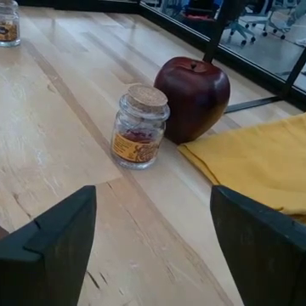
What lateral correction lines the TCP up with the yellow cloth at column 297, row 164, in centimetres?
right by 15.3
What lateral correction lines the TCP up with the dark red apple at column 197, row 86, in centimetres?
right by 4.3
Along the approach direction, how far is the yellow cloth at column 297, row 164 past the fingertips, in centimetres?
15.3
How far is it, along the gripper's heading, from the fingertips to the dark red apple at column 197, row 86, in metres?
0.131
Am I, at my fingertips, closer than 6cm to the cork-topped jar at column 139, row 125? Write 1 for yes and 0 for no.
0
